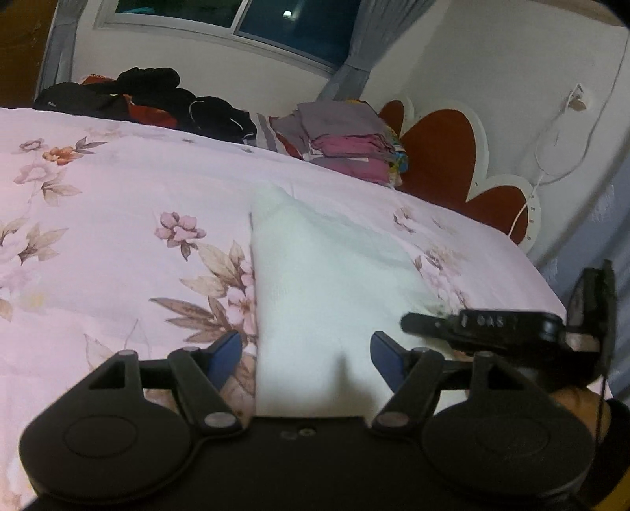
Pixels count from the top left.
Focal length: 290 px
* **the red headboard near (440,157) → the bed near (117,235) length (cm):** 148.7
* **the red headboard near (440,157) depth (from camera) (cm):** 131.7
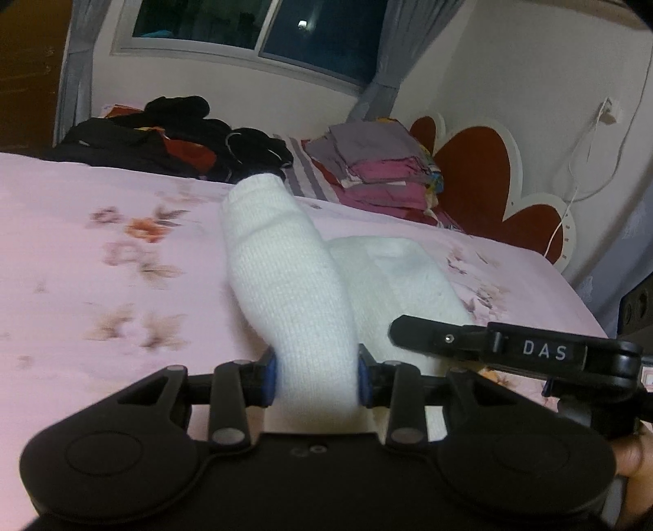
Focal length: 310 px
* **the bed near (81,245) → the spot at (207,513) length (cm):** 35.9
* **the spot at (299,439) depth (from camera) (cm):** 6.1
